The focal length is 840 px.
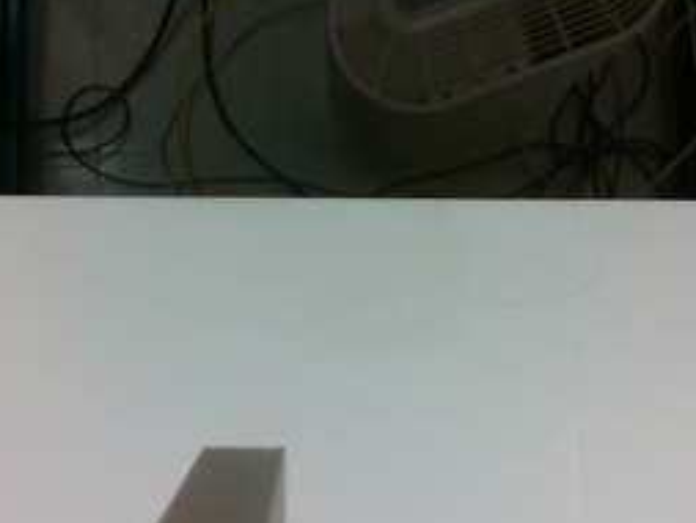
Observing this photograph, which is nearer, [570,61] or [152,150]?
[570,61]

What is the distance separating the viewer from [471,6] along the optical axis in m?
0.998

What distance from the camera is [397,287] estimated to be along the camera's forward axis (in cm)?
45.4

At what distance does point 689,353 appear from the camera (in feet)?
1.497

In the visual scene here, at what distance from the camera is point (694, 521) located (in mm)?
454

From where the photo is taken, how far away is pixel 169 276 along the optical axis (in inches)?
17.78

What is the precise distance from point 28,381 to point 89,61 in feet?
3.624

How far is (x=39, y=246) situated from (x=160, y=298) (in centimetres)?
7.1

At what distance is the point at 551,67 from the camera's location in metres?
0.999

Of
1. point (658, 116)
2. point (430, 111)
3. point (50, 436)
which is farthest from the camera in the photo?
point (658, 116)

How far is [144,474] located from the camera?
44.8cm

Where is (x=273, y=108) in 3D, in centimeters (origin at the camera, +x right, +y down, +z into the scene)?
(-12.7, -26.0, 143.0)

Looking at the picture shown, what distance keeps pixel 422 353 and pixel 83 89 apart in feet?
3.772

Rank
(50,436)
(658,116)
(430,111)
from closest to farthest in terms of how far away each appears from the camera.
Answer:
(50,436), (430,111), (658,116)

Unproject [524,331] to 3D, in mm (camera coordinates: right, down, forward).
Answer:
(94, 37, 454)

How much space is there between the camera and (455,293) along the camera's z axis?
0.454 metres

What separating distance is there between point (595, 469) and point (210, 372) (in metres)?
0.210

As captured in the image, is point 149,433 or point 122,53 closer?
point 149,433

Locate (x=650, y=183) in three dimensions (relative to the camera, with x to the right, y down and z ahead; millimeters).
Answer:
(496, -129, 1404)

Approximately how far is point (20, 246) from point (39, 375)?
70 mm

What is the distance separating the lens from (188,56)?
142.8 centimetres

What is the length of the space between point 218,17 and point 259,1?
76 millimetres

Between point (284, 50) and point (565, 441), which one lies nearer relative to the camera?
point (565, 441)
